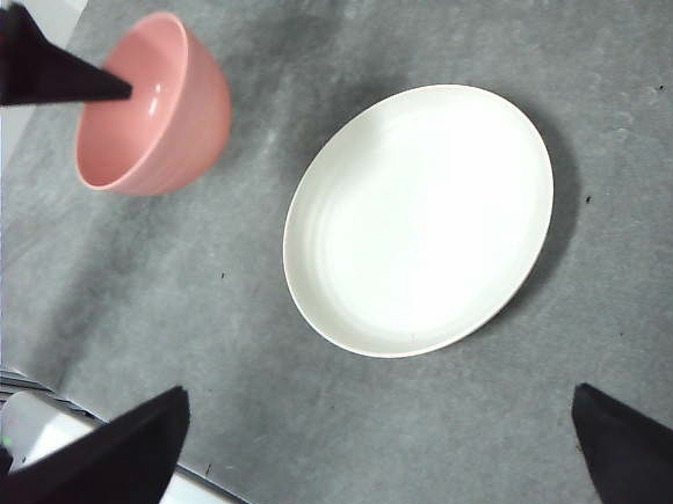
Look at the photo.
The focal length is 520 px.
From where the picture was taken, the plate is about 37.2 cm away.
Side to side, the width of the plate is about 19.7 cm.
